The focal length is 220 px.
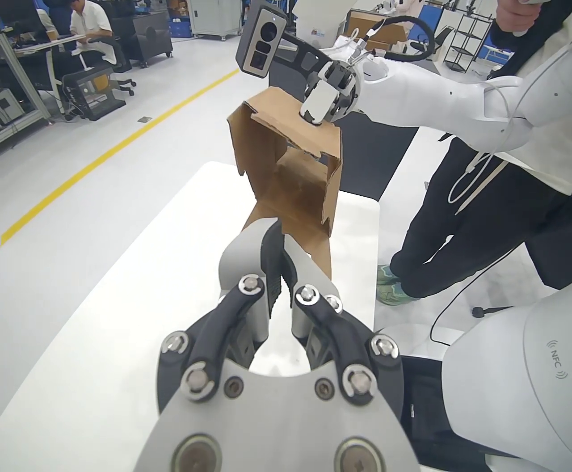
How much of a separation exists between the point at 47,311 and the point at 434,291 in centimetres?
195.3

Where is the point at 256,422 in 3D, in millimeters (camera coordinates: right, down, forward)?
(-6, 48, 54)

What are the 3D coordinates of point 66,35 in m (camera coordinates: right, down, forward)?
(-2.289, -2.195, 1.951)

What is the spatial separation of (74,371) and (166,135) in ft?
7.372

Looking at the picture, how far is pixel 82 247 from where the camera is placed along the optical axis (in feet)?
4.150

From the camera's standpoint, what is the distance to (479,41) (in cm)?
430.1

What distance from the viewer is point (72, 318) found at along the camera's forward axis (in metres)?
0.413

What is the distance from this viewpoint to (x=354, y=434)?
5.3 cm

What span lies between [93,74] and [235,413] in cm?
329.3

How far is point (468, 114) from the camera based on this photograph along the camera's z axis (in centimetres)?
30.5

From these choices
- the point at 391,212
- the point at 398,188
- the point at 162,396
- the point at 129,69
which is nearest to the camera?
the point at 162,396

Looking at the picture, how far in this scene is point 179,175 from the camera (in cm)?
171.1

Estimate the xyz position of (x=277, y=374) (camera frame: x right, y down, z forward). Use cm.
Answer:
(-0.3, 24.7, 38.2)

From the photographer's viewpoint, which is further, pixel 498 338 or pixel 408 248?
pixel 408 248

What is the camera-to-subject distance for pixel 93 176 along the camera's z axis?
1.649 metres

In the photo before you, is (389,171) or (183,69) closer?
(389,171)

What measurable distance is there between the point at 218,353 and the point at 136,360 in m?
0.441

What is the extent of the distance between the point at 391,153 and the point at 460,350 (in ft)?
3.333

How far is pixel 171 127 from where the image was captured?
215.8cm

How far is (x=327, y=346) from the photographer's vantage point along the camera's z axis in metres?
0.075

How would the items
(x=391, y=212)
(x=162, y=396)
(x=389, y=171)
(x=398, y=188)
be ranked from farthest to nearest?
(x=398, y=188) → (x=391, y=212) → (x=389, y=171) → (x=162, y=396)

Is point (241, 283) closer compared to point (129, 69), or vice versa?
point (241, 283)

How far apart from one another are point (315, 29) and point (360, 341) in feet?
4.098
